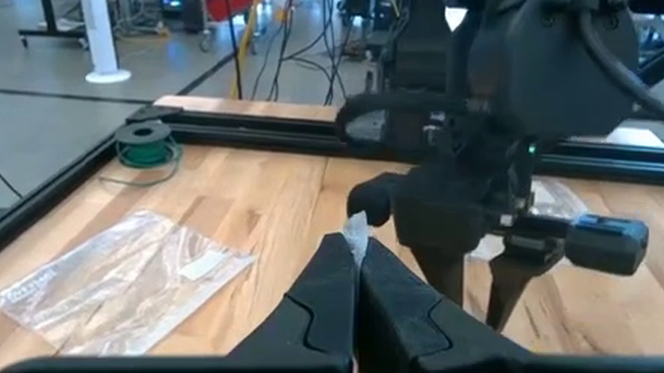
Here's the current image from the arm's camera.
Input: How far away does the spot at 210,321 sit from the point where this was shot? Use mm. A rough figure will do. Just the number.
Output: 369
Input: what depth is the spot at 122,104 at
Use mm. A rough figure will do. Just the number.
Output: 2890
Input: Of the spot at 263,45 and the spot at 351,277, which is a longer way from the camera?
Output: spot at 263,45
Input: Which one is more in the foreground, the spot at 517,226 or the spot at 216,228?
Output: spot at 517,226
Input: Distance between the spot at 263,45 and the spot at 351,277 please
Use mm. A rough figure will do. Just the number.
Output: 3816
